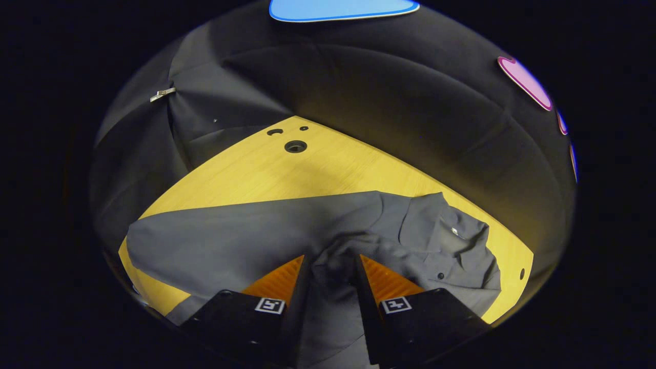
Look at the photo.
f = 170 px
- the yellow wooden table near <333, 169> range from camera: 34.3 cm
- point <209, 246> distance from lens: 19.0 cm
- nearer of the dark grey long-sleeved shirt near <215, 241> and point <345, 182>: the dark grey long-sleeved shirt near <215, 241>
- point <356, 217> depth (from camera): 25.6 cm
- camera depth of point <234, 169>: 34.1 cm
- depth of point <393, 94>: 23.2 cm
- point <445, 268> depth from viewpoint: 20.2 cm
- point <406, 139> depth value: 30.7 cm
